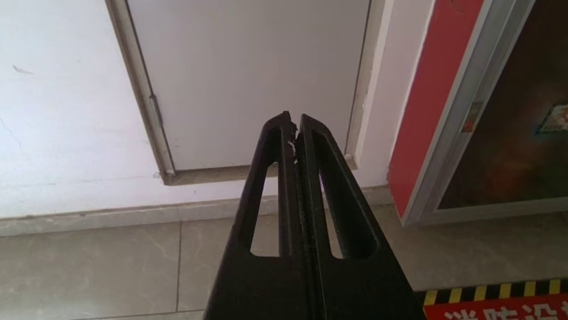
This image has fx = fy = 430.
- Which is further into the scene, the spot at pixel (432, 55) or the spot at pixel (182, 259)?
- The spot at pixel (182, 259) is the farther one.
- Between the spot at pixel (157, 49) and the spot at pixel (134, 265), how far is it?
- approx 68.7 cm
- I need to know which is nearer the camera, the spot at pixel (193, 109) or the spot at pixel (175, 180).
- The spot at pixel (193, 109) is in front.
